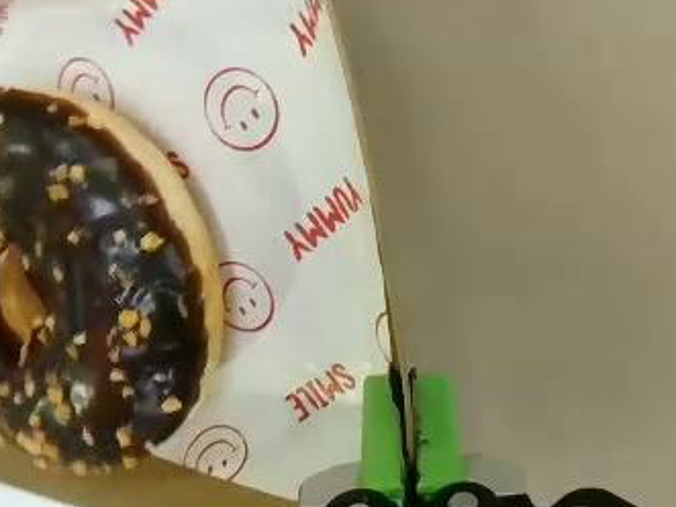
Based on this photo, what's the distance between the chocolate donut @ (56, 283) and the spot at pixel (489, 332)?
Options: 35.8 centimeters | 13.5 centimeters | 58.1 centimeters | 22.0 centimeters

22.0 centimeters

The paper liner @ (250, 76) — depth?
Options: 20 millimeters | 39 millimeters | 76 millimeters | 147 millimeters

147 millimeters

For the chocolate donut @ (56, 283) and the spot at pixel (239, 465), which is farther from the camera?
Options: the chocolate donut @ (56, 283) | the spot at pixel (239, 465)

the spot at pixel (239, 465)

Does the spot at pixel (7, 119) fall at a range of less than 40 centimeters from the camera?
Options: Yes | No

Yes

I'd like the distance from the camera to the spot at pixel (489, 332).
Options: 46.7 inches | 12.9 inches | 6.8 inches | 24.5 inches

12.9 inches

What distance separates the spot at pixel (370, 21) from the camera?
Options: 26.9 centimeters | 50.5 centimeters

26.9 centimeters

